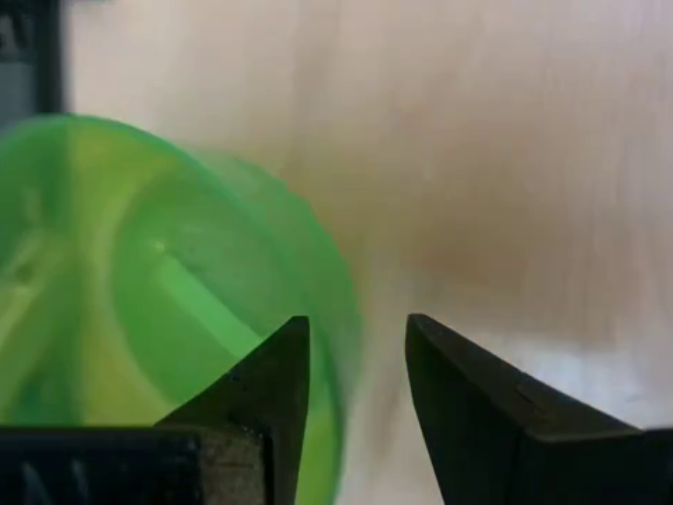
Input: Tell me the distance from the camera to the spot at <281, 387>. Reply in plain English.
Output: In this image, the depth of the spot at <281, 387> is roughly 69 millimetres.
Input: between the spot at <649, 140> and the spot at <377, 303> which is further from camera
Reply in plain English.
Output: Of the spot at <649, 140> and the spot at <377, 303>, the more distant from the viewpoint is the spot at <377, 303>.
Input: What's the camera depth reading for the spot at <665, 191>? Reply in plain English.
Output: Seen from the camera, the spot at <665, 191> lies at a depth of 108 millimetres.
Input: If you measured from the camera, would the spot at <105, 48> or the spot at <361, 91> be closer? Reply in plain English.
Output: Of the two, the spot at <105, 48> and the spot at <361, 91>, the one nearest the camera is the spot at <361, 91>.
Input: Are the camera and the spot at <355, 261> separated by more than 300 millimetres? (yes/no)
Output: No.
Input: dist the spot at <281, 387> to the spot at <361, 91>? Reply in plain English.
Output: The spot at <361, 91> lies at a distance from the spot at <281, 387> of about 90 millimetres.
